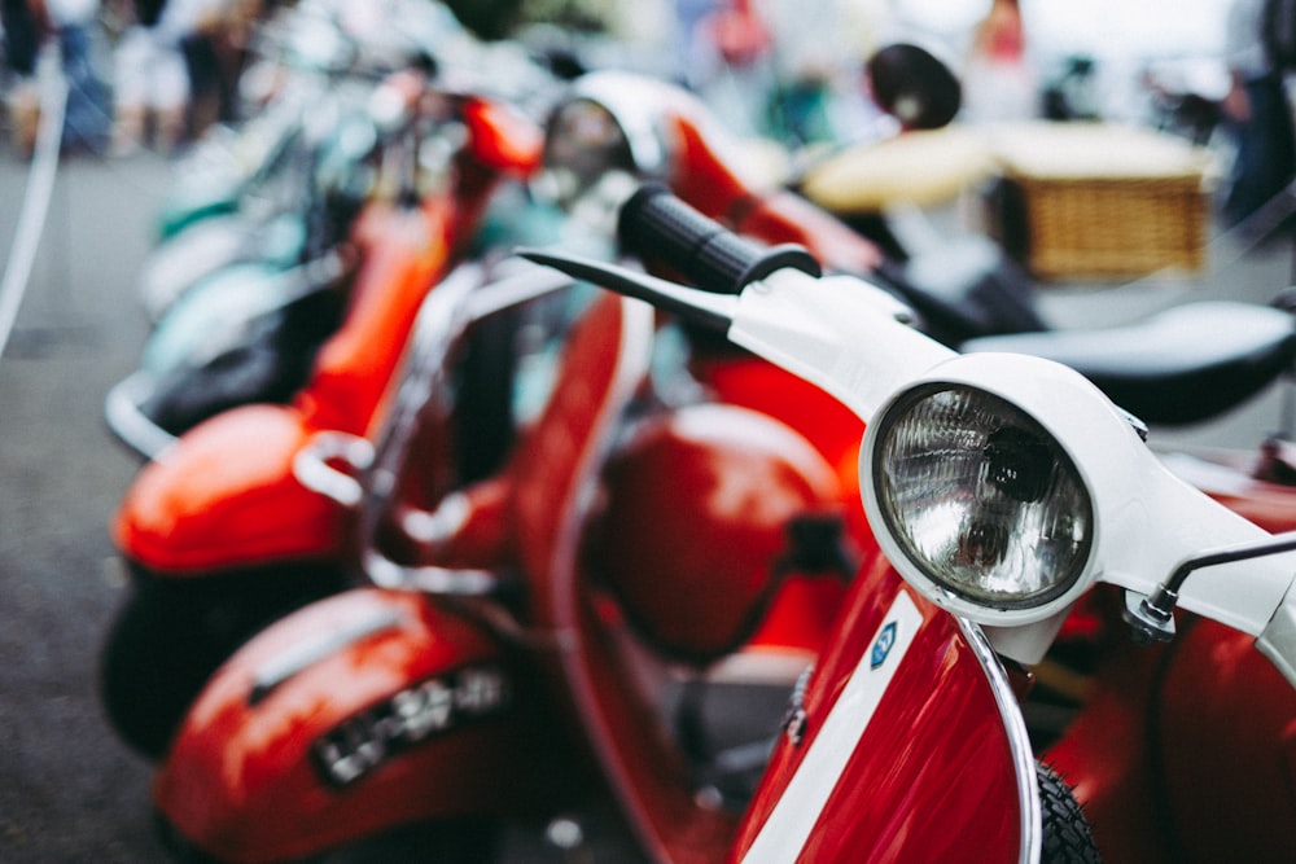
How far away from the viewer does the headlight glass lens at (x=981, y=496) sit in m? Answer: 1.10 metres.
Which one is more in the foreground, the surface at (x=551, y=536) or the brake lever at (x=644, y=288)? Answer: The brake lever at (x=644, y=288).
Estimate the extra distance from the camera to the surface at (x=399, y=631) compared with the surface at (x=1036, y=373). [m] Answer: 0.70 metres.
